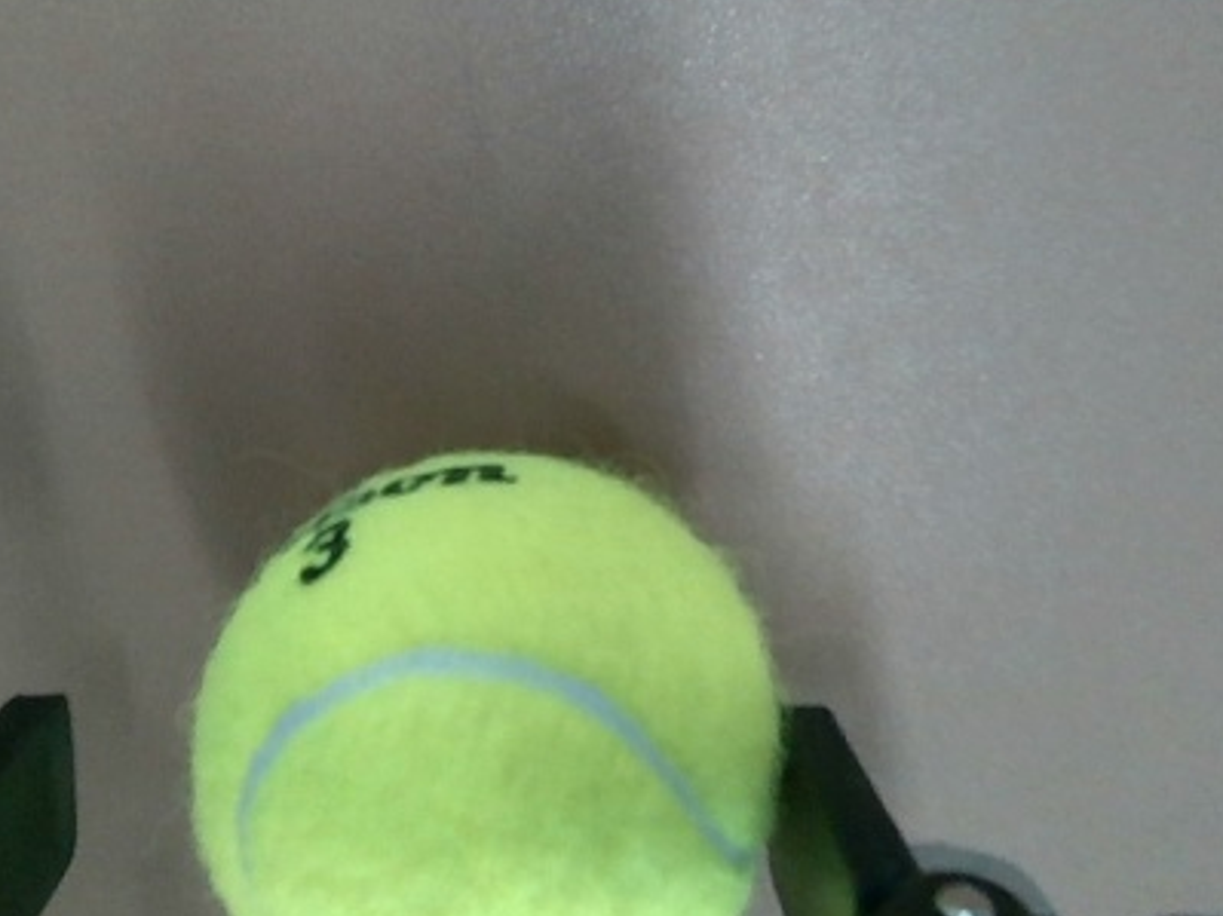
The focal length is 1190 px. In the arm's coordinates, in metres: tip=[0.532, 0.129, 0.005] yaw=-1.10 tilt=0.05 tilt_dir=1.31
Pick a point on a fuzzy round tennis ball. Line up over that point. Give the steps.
Fuzzy round tennis ball: pixel (488, 736)
Going straight down, the gripper lands at: (432, 733)
Gap right in the image ≈ 0.010 m
Gap up in the image ≈ 0.020 m
Image right, in the arm's axes = (cos(yaw), sin(yaw)) = (cos(-1.10), sin(-1.10)) = (0.454, -0.891)
Image up, in the arm's axes = (-sin(yaw), cos(yaw)) = (0.891, 0.454)
Move = gap right × image right + gap up × image up = 0.010 × (0.454, -0.891) + 0.020 × (0.891, 0.454) = (0.022, 0.000) m
New position = tip + move = (0.532, 0.129) + (0.022, 0.000) = (0.554, 0.129) m
Distance to move = √(0.022² + 0.000²) = 0.022 m
Lined up already (within 0.02 m)? 0.022 ≥ 0.02, so no
